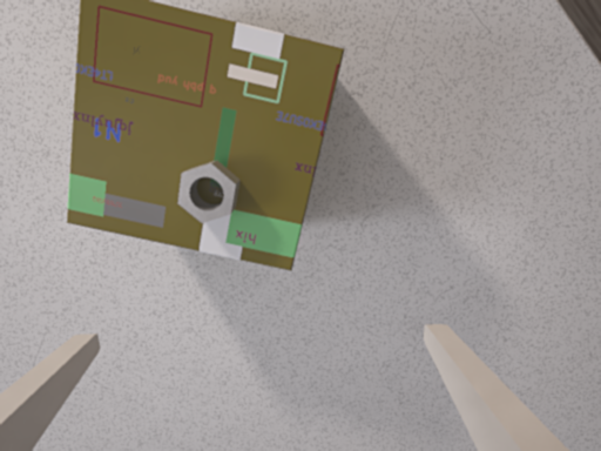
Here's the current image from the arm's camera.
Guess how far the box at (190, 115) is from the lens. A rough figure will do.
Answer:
The estimated depth of the box at (190, 115) from the camera is 14 cm.
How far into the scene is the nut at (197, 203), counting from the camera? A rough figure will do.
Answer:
The nut at (197, 203) has a depth from the camera of 14 cm.
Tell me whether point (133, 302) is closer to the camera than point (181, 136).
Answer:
no
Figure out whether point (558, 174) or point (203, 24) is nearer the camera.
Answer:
Point (203, 24) and point (558, 174) differ in depth, and the closer of them is point (203, 24).
